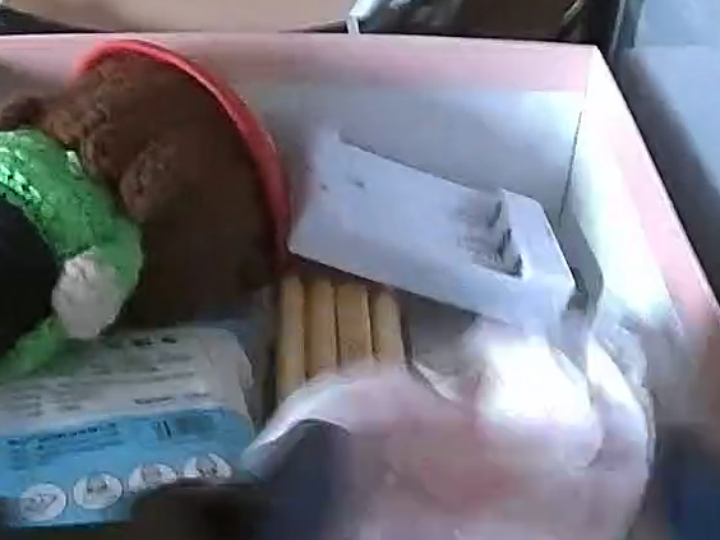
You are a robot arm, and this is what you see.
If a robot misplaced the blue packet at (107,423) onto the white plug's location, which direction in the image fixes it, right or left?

Left

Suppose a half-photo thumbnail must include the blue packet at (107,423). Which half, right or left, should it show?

Left

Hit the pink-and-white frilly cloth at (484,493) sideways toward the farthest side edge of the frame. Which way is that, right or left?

Left

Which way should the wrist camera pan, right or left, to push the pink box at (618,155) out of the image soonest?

Left

